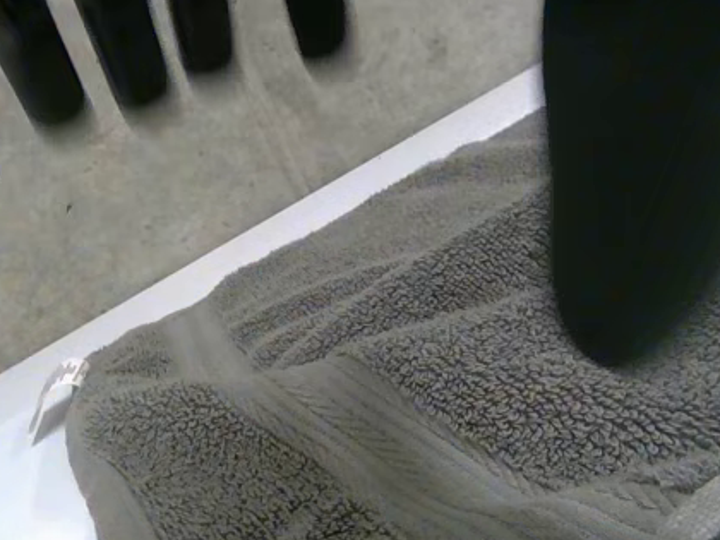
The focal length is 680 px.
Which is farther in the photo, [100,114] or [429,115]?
[429,115]

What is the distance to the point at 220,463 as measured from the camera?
221 millimetres

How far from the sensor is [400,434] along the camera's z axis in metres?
0.189

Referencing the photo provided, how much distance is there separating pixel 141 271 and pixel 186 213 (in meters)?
0.068

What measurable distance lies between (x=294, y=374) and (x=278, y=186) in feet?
1.510

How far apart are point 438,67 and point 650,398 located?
62.3 cm

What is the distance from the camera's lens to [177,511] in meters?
0.215

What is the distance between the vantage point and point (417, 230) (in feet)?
1.250

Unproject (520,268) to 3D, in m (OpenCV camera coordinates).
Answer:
(0.054, -0.001, 0.235)

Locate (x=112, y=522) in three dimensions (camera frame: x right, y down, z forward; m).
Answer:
(-0.084, 0.086, 0.228)

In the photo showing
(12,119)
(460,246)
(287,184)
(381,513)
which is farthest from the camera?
(287,184)

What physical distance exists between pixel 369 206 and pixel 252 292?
0.105 metres

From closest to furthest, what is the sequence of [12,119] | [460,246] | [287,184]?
[460,246]
[12,119]
[287,184]

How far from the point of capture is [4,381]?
543 mm

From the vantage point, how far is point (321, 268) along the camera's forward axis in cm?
37.7

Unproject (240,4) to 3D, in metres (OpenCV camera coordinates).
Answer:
(-0.115, -0.257, 0.628)

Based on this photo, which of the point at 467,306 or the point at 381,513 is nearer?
the point at 381,513

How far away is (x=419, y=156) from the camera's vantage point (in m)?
0.642

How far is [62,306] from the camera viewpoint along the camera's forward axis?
1.917 feet

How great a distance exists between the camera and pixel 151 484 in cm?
23.4

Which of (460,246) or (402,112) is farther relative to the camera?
(402,112)

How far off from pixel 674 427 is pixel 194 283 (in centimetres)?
47.0

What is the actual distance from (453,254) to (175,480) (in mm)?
128
